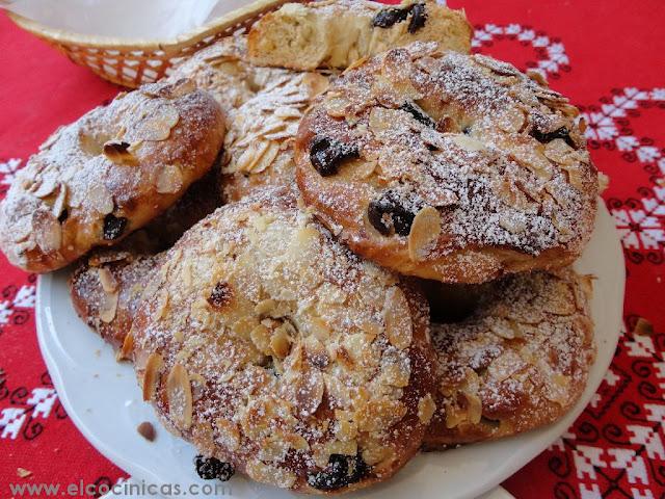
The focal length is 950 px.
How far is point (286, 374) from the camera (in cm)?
30.5
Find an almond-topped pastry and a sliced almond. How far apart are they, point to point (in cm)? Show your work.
Almond-topped pastry: pixel (285, 350), depth ≈ 30.9 cm
Sliced almond: pixel (179, 396), depth ≈ 30.9 cm
Difference in the image plane ≈ 3.8 cm
Depth difference = 30.9 - 30.9 = 0.0 cm
Distance = sqrt(difference in the image plane^2 + depth difference^2) = sqrt(3.8^2 + 0.0^2) = 3.8 cm
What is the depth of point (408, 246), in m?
0.297
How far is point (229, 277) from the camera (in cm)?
31.7
